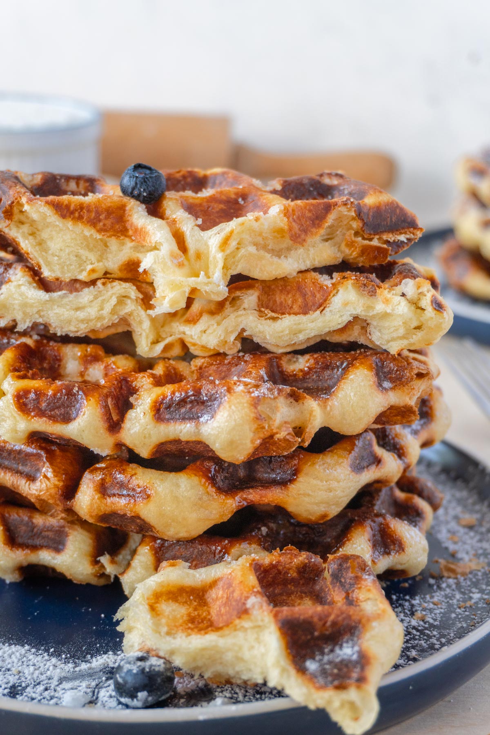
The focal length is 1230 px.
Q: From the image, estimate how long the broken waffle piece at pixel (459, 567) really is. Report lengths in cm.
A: Approx. 1.2 centimeters
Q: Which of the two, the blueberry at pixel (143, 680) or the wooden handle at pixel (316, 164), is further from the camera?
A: The wooden handle
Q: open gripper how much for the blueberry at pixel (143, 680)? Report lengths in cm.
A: Approx. 1.3 centimeters
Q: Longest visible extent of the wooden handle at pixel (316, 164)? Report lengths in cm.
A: Approx. 11.3 centimeters
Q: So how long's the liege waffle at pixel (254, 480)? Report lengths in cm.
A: Approx. 9.1 centimeters
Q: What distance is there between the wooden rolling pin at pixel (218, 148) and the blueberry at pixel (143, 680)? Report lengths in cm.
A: Approx. 65.5 centimeters
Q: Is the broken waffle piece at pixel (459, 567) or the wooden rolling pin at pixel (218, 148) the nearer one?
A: The broken waffle piece
